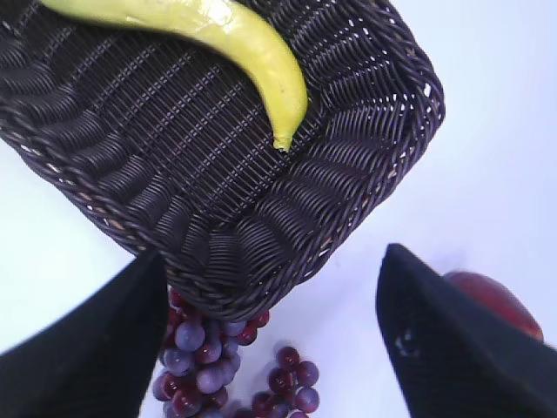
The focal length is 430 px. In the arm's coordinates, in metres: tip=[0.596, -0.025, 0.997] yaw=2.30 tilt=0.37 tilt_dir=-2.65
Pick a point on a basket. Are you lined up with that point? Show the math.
Basket: at (145, 126)
Going straight down, the gripper lands at: (246, 208)
Error right in the image ≈ -0.071 m
Error up in the image ≈ 0.059 m
Image right, in the arm's axes = (cos(yaw), sin(yaw)) = (cos(2.30), sin(2.30)) = (-0.666, 0.746)
Image up, in the arm's axes = (-sin(yaw), cos(yaw)) = (-0.746, -0.666)
Move = error right × image right + error up × image up = -0.071 × (-0.666, 0.746) + 0.059 × (-0.746, -0.666) = (0.003, -0.092) m
New position = tip + move = (0.596, -0.025) + (0.003, -0.092) = (0.599, -0.117) m
Length of the move = √(0.003² + (-0.092)²) = 0.092 m
Lined up (within 0.02 m)? 0.092 ≥ 0.02, so no
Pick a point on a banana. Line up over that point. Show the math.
Banana: at (223, 25)
Going straight down, the gripper lands at: (246, 208)
Error right in the image ≈ -0.015 m
Error up in the image ≈ 0.122 m
Image right, in the arm's axes = (cos(yaw), sin(yaw)) = (cos(2.30), sin(2.30)) = (-0.666, 0.746)
Image up, in the arm's axes = (-sin(yaw), cos(yaw)) = (-0.746, -0.666)
Move = error right × image right + error up × image up = -0.015 × (-0.666, 0.746) + 0.122 × (-0.746, -0.666) = (-0.081, -0.092) m
New position = tip + move = (0.596, -0.025) + (-0.081, -0.092) = (0.515, -0.117) m
Length of the move = √((-0.081)² + (-0.092)²) = 0.123 m
Lined up before the move (within 0.02 m)? 0.123 ≥ 0.02, so no
